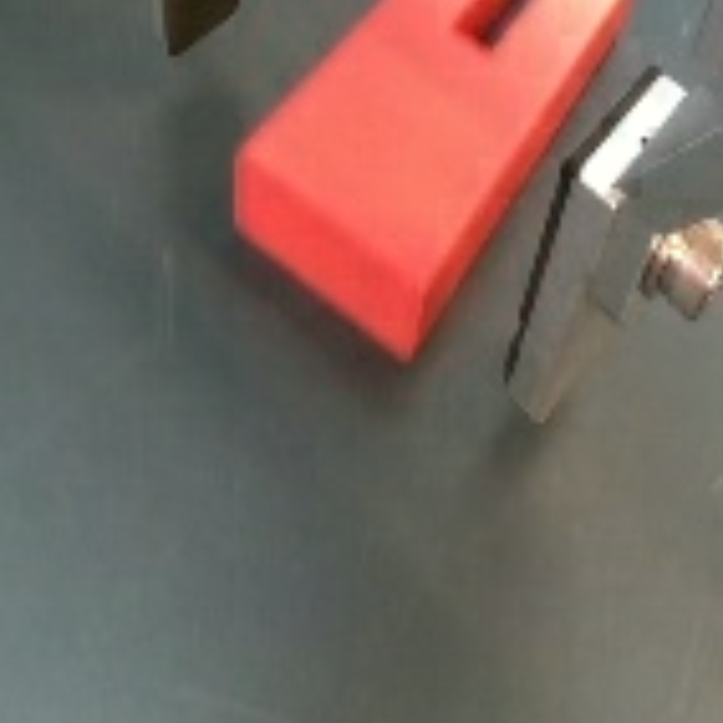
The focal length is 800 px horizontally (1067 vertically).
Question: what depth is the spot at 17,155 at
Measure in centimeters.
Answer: The spot at 17,155 sits about 15.5 centimeters away.

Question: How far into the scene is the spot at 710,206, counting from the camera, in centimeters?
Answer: Close to 9.8 centimeters.

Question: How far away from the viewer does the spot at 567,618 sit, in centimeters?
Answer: Maybe 12.4 centimeters.

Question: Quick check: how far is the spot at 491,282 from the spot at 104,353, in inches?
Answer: Around 2.9 inches, point to point.

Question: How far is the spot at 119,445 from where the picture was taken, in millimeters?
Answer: Roughly 128 millimeters from the viewpoint.

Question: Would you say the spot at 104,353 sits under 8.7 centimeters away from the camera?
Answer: no

